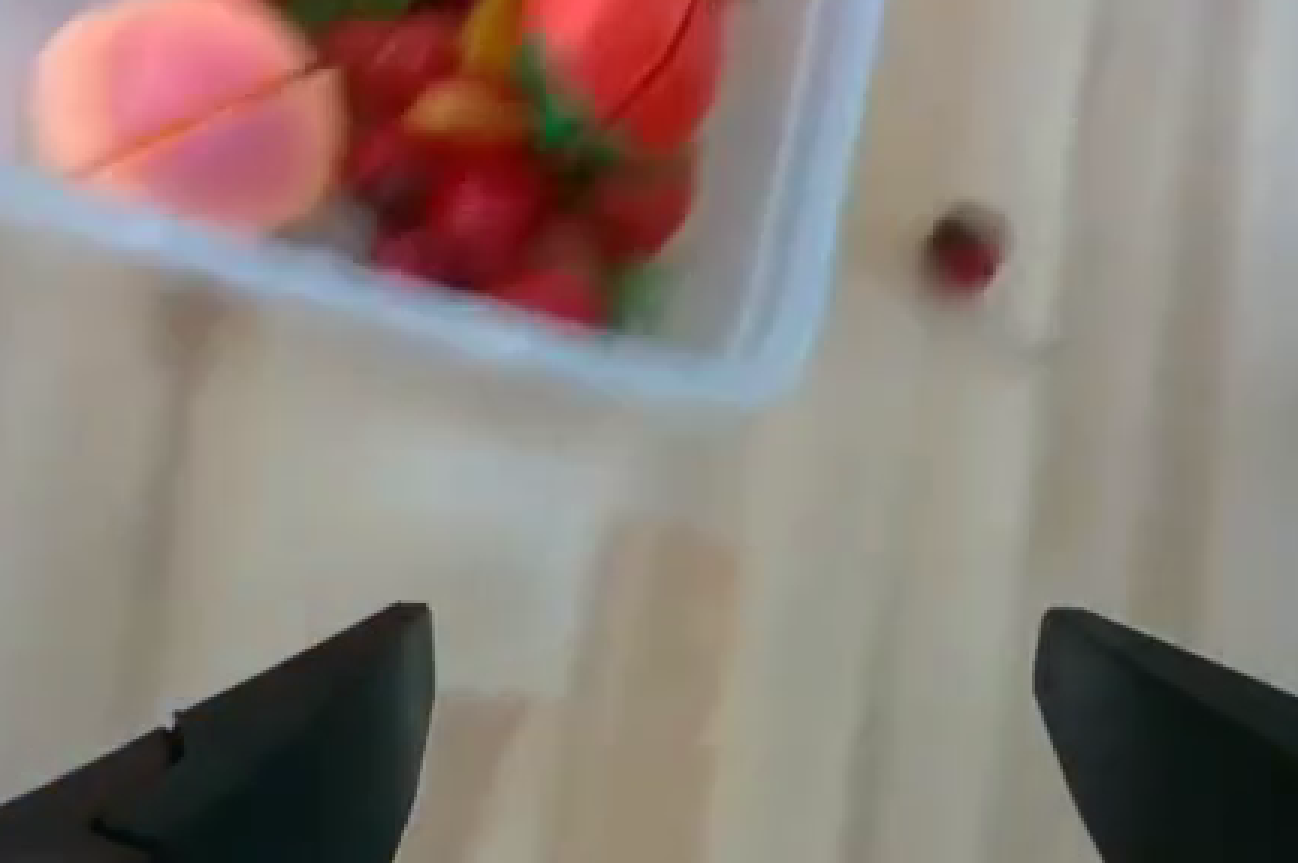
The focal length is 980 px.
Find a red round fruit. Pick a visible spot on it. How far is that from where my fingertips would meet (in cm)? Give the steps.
Where the fingertips would meet: pixel (741, 648), depth: about 11.0 cm
Red round fruit: pixel (553, 291), depth: about 21.7 cm
Forward = object depth - fingertip depth = 21.7 - 11.0 = 10.7 cm
Right of the fingertips: about -3.2 cm
Down from the fingertips: about -6.0 cm
Straight-line distance = sqrt(forward^2 + right^2 + down^2) = sqrt(10.7^2 + (-3.2)^2 + (-6.0)^2) = 12.7 cm
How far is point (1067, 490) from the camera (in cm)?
30.5
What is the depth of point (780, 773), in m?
0.268
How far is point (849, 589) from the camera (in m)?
0.277
